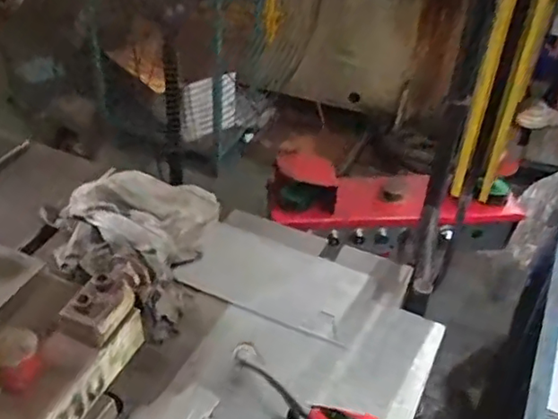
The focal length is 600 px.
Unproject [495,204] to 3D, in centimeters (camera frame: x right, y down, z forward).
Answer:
(49.8, -1.2, 137.9)

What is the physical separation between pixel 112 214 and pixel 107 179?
0.238 feet

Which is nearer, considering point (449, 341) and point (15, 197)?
point (15, 197)

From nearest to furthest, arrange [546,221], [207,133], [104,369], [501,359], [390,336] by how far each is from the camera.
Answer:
[104,369]
[390,336]
[546,221]
[501,359]
[207,133]

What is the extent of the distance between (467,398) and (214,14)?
6.281 ft

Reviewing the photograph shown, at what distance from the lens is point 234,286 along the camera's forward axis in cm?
80.6

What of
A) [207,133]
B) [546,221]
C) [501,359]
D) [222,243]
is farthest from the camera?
[207,133]

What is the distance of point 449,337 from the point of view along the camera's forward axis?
7.209 feet

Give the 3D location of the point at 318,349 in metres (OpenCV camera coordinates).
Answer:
(0.048, 0.171, 0.735)

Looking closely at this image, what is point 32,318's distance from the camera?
0.57m

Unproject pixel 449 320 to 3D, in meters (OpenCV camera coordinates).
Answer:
(0.612, 0.398, 2.149)

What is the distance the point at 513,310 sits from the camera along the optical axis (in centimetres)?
208.9

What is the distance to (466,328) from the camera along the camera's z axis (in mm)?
2176

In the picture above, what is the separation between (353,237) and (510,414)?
115.1 centimetres

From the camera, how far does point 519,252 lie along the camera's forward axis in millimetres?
1614

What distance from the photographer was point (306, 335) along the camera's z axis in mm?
751

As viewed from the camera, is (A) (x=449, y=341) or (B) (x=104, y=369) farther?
(A) (x=449, y=341)

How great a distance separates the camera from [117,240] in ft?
2.69

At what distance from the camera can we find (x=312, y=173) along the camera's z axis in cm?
131.0

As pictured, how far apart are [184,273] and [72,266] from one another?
0.490 ft

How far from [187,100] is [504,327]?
5.032 ft

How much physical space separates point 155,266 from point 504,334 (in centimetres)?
174.6

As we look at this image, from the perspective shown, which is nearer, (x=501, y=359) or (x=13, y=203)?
(x=13, y=203)
